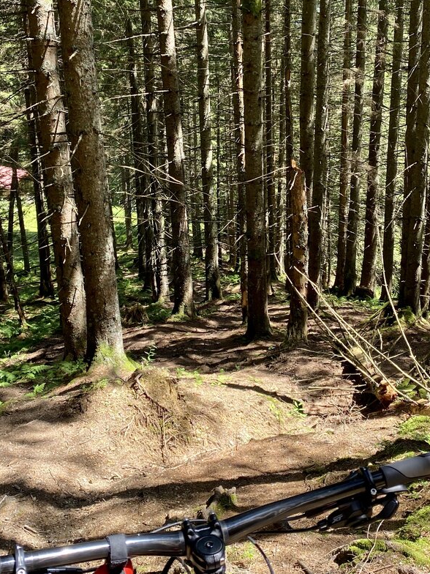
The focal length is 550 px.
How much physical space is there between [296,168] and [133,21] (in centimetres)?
1174

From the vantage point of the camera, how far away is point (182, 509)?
242 inches

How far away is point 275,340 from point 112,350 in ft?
16.3

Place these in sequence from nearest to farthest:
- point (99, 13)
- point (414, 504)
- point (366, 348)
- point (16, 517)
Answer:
point (414, 504) → point (16, 517) → point (366, 348) → point (99, 13)

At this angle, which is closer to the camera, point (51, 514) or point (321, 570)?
point (321, 570)

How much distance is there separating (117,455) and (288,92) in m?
12.2

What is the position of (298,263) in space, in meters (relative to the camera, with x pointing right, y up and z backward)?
(1.71, 0.50, -11.22)

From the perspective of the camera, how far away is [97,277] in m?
7.91

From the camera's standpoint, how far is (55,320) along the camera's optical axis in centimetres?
1826

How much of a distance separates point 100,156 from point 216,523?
21.4 feet

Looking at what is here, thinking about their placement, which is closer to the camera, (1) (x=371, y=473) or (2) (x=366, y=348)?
(1) (x=371, y=473)

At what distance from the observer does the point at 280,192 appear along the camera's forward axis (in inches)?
787

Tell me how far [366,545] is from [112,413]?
434 cm

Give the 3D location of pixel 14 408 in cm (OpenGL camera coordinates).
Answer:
(-296, -176, -844)

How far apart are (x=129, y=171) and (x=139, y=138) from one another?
2120mm

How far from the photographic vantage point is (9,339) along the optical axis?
16.8 metres

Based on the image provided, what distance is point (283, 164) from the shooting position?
18.6 metres

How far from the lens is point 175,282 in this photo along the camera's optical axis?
15.9m

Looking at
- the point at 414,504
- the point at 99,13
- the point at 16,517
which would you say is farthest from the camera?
the point at 99,13

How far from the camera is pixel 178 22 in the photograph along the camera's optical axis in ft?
54.0

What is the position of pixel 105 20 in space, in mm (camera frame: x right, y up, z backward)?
(-3407, 8267, -16124)

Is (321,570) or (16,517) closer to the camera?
(321,570)

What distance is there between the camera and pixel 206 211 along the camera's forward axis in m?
18.9
